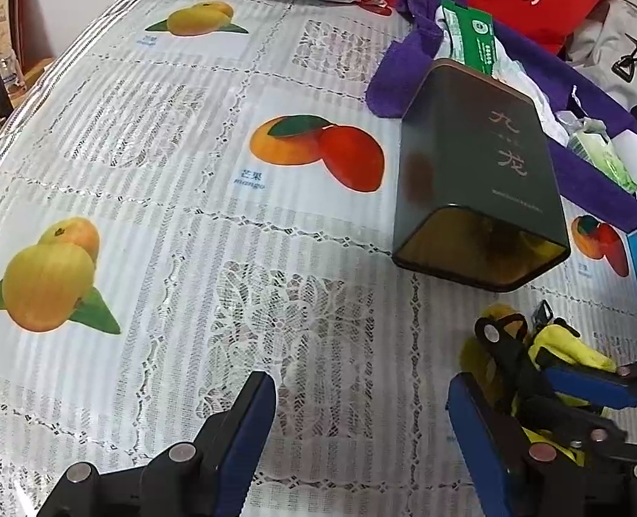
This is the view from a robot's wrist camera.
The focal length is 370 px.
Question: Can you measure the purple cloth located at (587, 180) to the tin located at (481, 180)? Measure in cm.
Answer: The segment joining the purple cloth located at (587, 180) and the tin located at (481, 180) has a length of 17.4 centimeters.

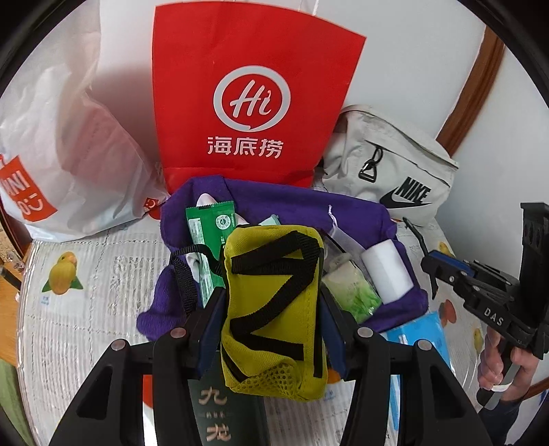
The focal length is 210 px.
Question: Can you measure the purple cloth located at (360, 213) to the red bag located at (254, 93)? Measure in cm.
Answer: The segment joining the purple cloth located at (360, 213) and the red bag located at (254, 93) has a length of 25.4 centimeters.

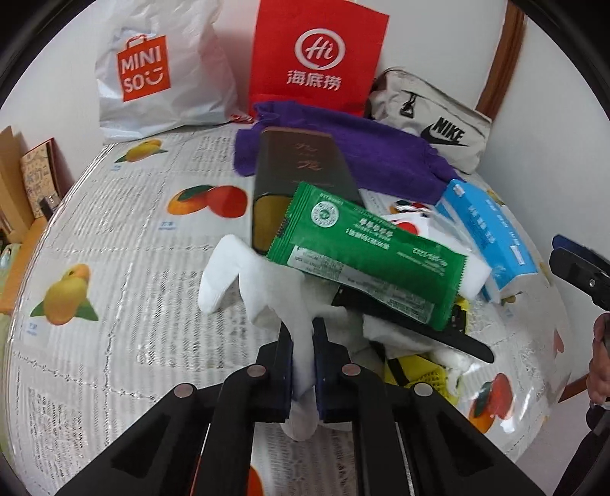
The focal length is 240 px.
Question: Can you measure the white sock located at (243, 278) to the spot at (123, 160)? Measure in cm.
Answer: The segment joining the white sock located at (243, 278) and the spot at (123, 160) has a length of 30.7 centimeters.

